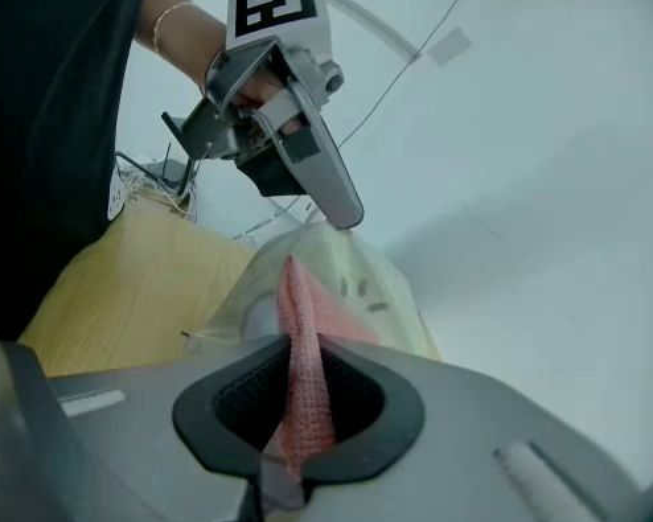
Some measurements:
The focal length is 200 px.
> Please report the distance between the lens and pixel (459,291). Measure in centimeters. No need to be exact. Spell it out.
Forty-one centimetres.
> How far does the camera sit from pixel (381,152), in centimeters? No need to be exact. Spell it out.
Eighty-two centimetres.
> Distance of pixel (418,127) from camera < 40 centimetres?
No.
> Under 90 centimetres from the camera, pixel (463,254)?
Yes.
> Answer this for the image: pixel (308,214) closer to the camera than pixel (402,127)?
No.
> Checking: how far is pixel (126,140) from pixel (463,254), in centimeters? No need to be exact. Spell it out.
One hundred fifty-seven centimetres.
